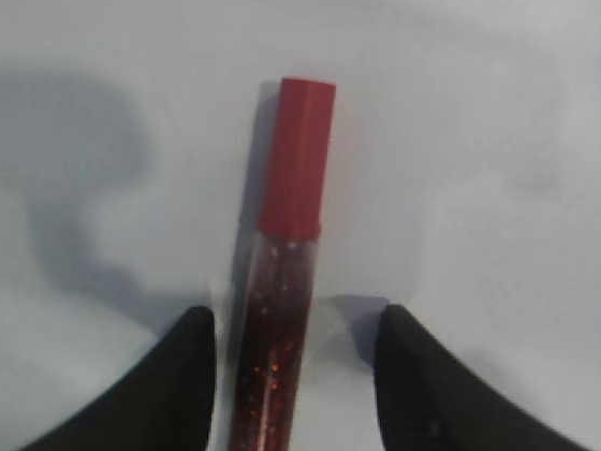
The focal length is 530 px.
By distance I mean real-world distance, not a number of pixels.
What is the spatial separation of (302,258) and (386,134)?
0.110ft

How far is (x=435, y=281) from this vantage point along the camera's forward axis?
0.408 ft

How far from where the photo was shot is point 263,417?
0.395 ft

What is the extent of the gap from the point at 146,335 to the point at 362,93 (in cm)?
7.6

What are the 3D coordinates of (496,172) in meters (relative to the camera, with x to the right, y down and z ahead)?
(0.044, -0.012, 0.120)

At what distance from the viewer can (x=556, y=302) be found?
125 mm

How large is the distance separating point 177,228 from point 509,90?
0.080 m

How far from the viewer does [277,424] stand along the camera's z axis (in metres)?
0.121

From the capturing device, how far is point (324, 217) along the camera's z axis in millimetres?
122

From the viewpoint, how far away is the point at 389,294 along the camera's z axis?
0.125 m

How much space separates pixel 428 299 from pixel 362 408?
3.1cm

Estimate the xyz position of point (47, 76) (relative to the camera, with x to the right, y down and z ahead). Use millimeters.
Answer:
(-57, -33, 117)

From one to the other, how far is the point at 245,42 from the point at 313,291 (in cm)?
5.9

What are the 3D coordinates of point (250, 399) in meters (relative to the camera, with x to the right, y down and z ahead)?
(-0.011, 0.039, 0.120)

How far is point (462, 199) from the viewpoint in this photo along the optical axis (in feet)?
0.396

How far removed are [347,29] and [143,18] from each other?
0.147ft

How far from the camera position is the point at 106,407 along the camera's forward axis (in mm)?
79

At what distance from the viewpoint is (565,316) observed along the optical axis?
0.126 metres
